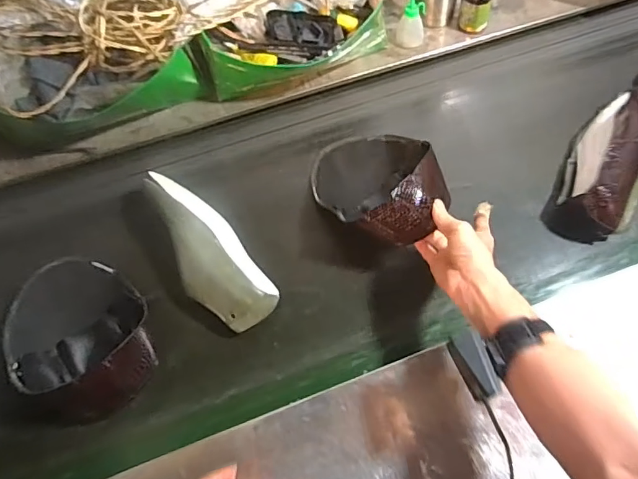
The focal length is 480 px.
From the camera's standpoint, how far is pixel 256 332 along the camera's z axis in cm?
68.5

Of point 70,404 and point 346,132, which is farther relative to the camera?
point 346,132

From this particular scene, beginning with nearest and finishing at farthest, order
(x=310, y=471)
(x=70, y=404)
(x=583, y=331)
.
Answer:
(x=310, y=471) < (x=70, y=404) < (x=583, y=331)

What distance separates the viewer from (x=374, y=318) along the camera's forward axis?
693mm

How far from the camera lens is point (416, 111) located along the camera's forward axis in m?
1.017

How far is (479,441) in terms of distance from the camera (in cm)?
57.4

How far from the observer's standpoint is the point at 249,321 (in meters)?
0.670

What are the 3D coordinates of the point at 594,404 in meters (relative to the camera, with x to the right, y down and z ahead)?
(0.238, 0.142, 0.379)

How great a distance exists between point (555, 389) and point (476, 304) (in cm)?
13.0

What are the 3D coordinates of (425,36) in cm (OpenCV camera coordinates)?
(20.5, -37.9, 87.8)

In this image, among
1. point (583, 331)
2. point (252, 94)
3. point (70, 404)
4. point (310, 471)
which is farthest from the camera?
point (252, 94)

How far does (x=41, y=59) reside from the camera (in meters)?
0.710

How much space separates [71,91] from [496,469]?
76.8 centimetres

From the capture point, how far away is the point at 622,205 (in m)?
0.656

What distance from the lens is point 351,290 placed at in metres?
0.706

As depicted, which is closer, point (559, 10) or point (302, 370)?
point (302, 370)

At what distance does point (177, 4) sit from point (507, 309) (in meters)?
0.638

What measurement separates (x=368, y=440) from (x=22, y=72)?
27.17 inches

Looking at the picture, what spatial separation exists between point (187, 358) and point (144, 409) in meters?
0.081

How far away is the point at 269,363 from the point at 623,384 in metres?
0.556

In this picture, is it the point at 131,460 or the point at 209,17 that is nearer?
the point at 131,460

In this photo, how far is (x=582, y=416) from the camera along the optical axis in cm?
38.0

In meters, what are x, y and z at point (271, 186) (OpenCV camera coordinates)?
(-0.069, -0.083, 0.773)
